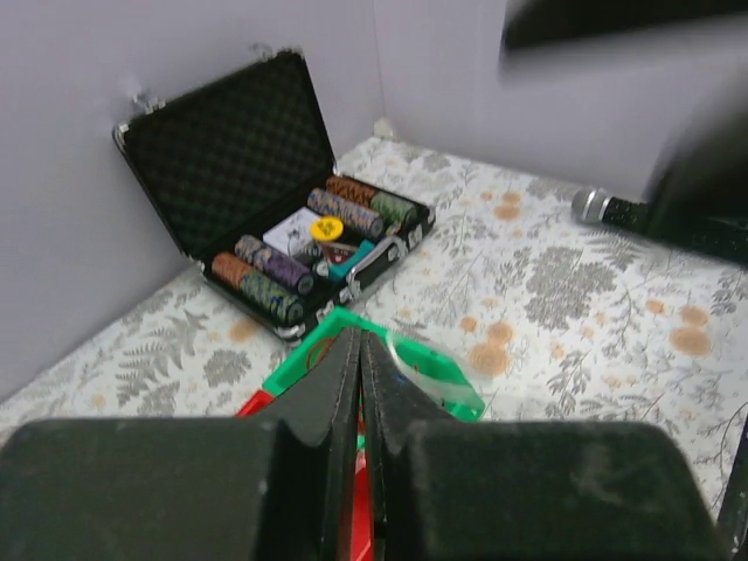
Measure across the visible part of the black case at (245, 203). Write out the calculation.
True size ≈ 30.3 cm
Edges: (185, 255), (327, 134)
Apparent size = √((327 − 185)² + (255 − 134)²) = 187 px
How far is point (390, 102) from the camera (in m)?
0.952
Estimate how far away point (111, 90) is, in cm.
54.6
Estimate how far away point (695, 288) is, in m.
0.551
